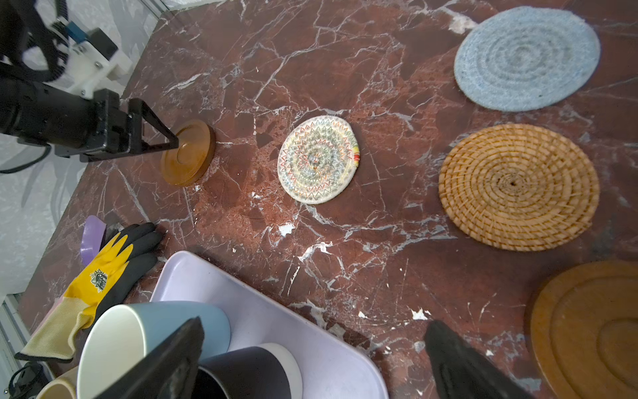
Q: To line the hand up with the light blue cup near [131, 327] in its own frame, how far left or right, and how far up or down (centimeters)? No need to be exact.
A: Left 16 cm, down 10 cm
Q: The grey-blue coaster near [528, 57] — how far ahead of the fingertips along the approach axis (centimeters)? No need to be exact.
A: 18 cm
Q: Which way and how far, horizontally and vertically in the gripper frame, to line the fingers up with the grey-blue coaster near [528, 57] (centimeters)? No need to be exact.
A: Right 21 cm, up 11 cm
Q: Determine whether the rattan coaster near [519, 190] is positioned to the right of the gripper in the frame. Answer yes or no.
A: Yes
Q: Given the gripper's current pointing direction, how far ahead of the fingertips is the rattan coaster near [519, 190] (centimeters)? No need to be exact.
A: 11 cm
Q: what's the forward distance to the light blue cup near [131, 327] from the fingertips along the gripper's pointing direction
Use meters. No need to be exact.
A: 0.08 m
